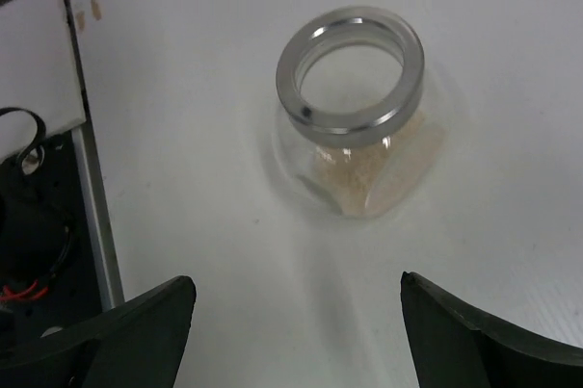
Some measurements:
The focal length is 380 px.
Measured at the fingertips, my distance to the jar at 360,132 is 3 in.
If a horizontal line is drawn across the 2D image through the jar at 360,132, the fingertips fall below it.
